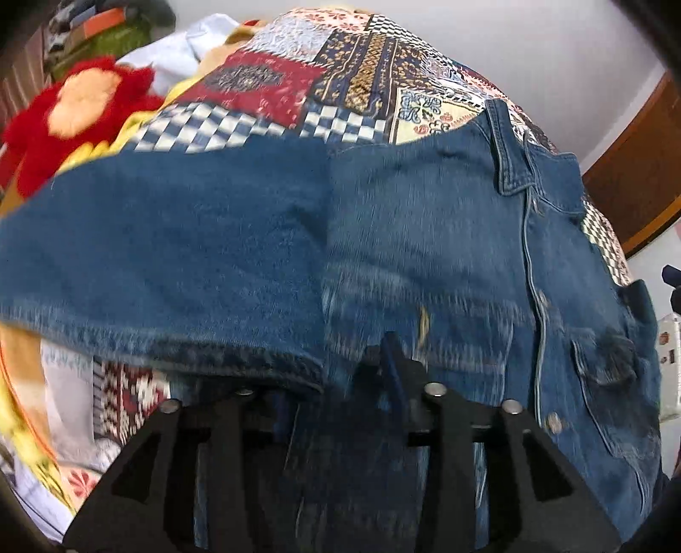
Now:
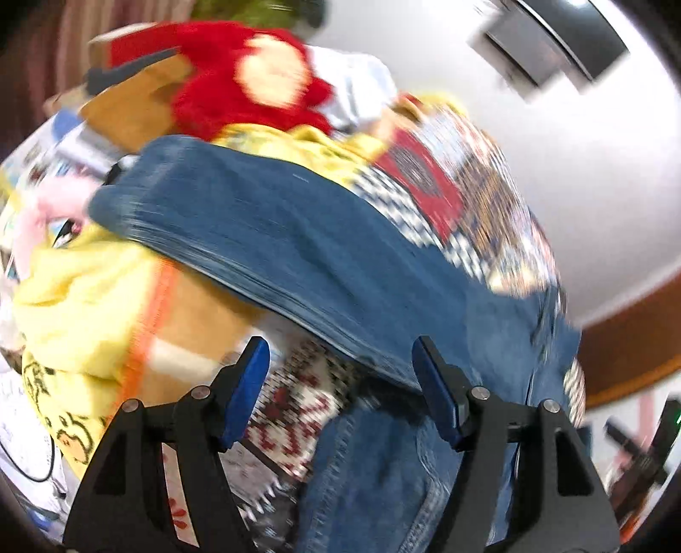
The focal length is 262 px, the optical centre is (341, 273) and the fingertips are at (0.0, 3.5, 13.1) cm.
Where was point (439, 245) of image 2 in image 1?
[275, 130]
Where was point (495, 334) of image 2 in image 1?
[411, 203]
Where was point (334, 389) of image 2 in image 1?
[166, 377]
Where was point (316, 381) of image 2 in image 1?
[149, 374]
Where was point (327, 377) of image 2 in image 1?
[153, 366]
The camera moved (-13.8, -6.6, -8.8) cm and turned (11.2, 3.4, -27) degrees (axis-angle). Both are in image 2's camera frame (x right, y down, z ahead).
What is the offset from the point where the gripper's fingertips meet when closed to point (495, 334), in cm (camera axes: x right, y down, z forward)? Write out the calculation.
Match in image 1: (411, 203)
Lens distortion: too large to triangulate
Depth by eye ≈ 27.0 cm
Right of the camera ≈ 18.5 cm
Down from the camera ≈ 7.3 cm
Offset = (right, down, depth) - fingertips = (18.5, 7.3, 27.0) - (0.0, 3.5, 13.1) = (18.5, 3.8, 13.9) cm
If I closed now, would that point be between the fingertips? no
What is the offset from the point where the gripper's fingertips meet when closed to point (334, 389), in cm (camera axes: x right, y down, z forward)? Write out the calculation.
Match in image 1: (166, 377)
Lens distortion: too large to triangulate
Depth by eye ≈ 19.4 cm
Right of the camera ≈ -0.5 cm
Down from the camera ≈ 9.2 cm
Offset = (right, down, depth) - fingertips = (-0.5, 9.2, 19.4) - (0.0, 3.5, 13.1) = (-0.5, 5.7, 6.3) cm
If I closed now, would that point be between the fingertips? no
